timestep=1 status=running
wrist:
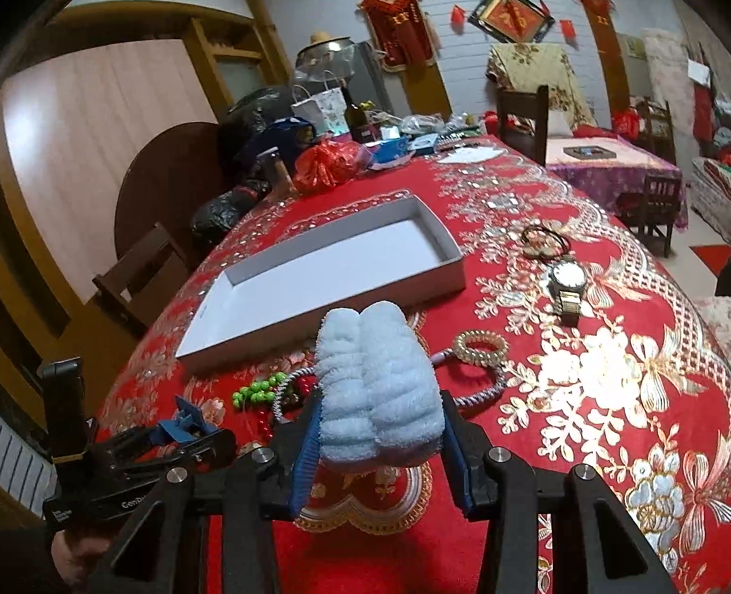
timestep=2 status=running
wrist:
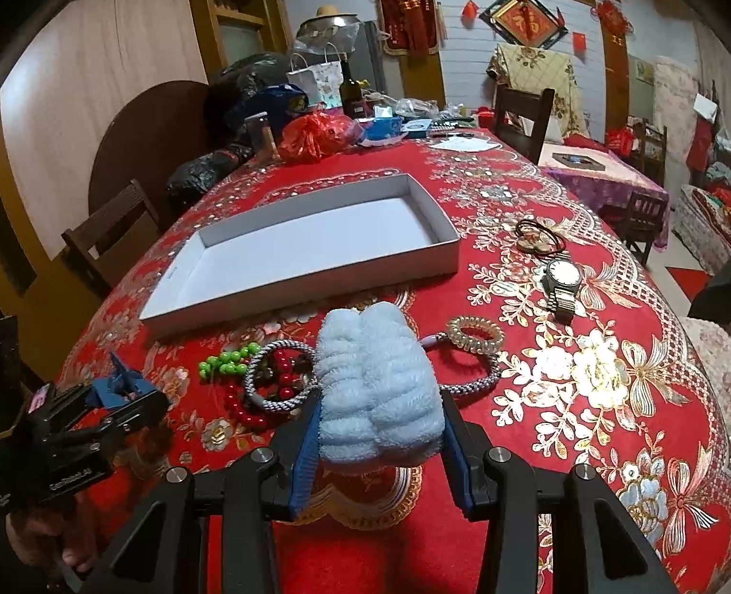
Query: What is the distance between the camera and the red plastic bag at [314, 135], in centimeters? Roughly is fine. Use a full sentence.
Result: The camera is separated from the red plastic bag at [314, 135] by 71 cm.
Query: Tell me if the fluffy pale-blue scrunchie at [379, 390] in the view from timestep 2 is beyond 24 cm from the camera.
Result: No.
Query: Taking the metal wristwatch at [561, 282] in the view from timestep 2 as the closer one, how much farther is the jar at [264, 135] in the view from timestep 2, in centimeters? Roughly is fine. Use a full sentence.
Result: The distance from the camera to the jar at [264, 135] in the view from timestep 2 minus the distance to the metal wristwatch at [561, 282] in the view from timestep 2 comes out to 59 cm.
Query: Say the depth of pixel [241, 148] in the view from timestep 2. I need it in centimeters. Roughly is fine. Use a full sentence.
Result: The scene depth at pixel [241, 148] in the view from timestep 2 is 113 cm.
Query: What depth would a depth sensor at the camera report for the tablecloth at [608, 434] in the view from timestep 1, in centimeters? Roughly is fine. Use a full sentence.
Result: Looking through the camera, the tablecloth at [608, 434] in the view from timestep 1 is about 12 cm away.
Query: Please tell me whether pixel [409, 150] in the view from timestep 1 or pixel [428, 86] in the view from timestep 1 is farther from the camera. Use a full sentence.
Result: Between pixel [409, 150] in the view from timestep 1 and pixel [428, 86] in the view from timestep 1, the object deeper in the scene is pixel [428, 86] in the view from timestep 1.
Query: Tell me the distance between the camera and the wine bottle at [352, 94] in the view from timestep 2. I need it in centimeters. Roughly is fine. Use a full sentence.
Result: The depth of the wine bottle at [352, 94] in the view from timestep 2 is 86 cm.
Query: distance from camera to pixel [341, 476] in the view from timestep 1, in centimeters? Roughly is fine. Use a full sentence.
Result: The depth of pixel [341, 476] in the view from timestep 1 is 17 cm.
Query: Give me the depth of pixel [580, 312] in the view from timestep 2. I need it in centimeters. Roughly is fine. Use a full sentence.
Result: The distance between the lens and pixel [580, 312] in the view from timestep 2 is 20 cm.
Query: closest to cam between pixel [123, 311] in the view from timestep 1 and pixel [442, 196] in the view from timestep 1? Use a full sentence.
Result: Of pixel [442, 196] in the view from timestep 1 and pixel [123, 311] in the view from timestep 1, the one nearer the lens is pixel [442, 196] in the view from timestep 1.
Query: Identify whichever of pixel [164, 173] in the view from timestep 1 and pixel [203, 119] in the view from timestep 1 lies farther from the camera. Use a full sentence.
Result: Between pixel [164, 173] in the view from timestep 1 and pixel [203, 119] in the view from timestep 1, the greater distance from the camera belongs to pixel [203, 119] in the view from timestep 1.
